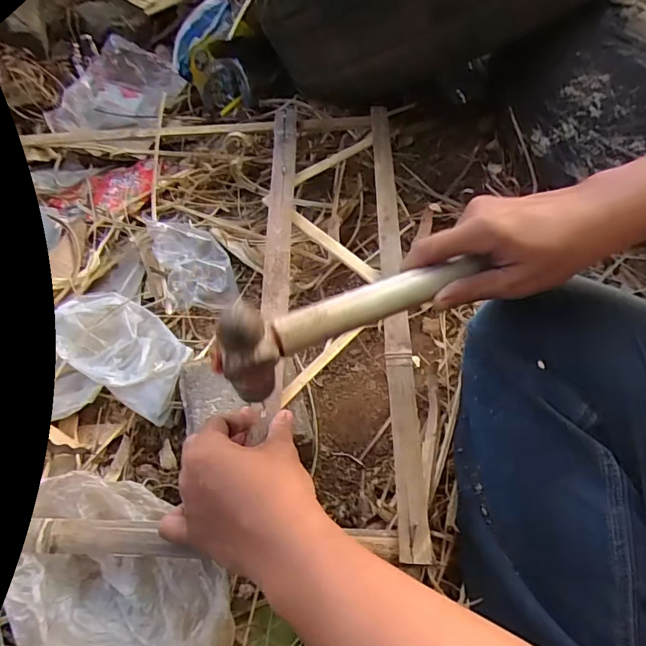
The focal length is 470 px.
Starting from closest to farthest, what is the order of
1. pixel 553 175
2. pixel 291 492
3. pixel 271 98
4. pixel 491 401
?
1. pixel 291 492
2. pixel 491 401
3. pixel 553 175
4. pixel 271 98

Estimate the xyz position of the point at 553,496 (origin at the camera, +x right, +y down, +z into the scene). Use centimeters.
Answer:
(15.5, 11.7, 31.8)

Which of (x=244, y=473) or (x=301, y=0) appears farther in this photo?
(x=301, y=0)

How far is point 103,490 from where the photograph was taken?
1.188ft

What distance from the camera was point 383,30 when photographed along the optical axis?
0.522 meters

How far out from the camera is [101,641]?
32.3cm

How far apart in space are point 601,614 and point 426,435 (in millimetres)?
174

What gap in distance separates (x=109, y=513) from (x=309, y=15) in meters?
0.556

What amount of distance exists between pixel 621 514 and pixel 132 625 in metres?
0.333

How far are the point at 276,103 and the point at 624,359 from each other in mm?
606

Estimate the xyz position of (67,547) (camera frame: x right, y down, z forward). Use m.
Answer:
(-0.182, 0.161, 0.337)

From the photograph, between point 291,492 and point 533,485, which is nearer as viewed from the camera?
point 291,492

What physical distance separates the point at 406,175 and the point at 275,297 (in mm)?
312

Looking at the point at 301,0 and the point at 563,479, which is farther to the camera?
the point at 301,0

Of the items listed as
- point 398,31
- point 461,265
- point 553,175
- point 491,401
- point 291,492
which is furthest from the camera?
point 553,175

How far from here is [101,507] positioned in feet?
1.169

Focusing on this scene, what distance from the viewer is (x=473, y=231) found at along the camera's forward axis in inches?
12.17

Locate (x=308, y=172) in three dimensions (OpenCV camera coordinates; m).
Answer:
(-0.017, -0.177, 0.557)

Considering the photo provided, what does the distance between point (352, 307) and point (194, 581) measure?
231 mm

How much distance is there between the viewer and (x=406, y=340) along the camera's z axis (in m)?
0.408

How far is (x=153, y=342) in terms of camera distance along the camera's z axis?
1.502 feet

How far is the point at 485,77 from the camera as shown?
740mm

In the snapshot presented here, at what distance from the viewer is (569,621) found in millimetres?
308
